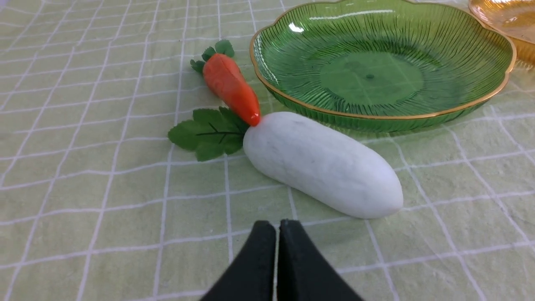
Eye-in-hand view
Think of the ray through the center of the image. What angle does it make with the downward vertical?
48°
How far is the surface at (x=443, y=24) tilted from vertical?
45°
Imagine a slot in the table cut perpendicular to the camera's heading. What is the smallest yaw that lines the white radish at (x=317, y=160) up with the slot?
38°
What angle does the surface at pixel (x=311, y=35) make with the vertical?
38°
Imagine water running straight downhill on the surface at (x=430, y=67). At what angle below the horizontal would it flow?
7°
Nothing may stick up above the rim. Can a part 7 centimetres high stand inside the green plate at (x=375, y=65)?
No
